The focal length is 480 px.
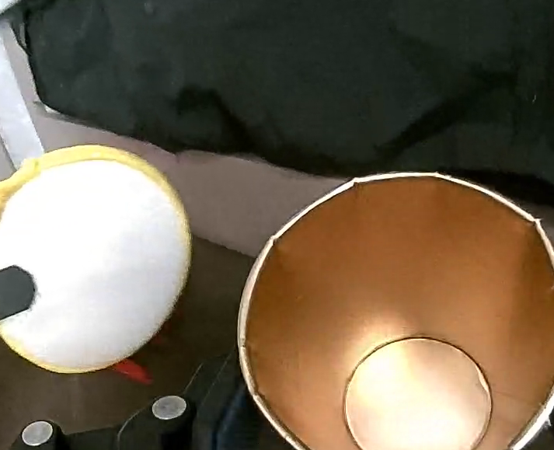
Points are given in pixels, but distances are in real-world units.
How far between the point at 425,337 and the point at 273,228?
0.278 metres

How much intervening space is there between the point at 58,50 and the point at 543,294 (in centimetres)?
55.1

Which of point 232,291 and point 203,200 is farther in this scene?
point 203,200

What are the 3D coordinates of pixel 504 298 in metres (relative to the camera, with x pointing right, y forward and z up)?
(0.055, 0.107, -0.019)

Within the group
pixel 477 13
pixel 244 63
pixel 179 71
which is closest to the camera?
pixel 477 13

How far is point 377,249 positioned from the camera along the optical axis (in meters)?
0.120

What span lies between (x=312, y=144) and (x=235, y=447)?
236mm

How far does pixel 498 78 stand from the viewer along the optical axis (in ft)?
0.618

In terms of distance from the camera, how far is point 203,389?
9.4 cm

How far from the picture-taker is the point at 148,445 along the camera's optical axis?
0.074 metres

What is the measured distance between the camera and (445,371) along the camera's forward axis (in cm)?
12.5

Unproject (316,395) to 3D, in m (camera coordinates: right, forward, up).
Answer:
(0.008, 0.117, -0.043)

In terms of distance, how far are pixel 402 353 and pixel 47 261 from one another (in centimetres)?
16.3

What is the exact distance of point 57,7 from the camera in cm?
45.1

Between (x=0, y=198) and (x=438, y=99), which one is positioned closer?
(x=0, y=198)

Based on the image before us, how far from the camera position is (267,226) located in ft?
1.339

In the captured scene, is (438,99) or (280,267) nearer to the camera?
(280,267)

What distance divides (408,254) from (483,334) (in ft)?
0.099

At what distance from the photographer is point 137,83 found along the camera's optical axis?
1.269ft

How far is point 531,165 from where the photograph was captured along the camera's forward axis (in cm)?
19.4

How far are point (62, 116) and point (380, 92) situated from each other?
0.569 meters

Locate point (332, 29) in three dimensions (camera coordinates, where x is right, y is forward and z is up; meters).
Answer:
(0.026, 0.236, 0.102)

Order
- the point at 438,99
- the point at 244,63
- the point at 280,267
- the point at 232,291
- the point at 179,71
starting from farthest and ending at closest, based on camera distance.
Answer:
the point at 232,291, the point at 179,71, the point at 244,63, the point at 438,99, the point at 280,267
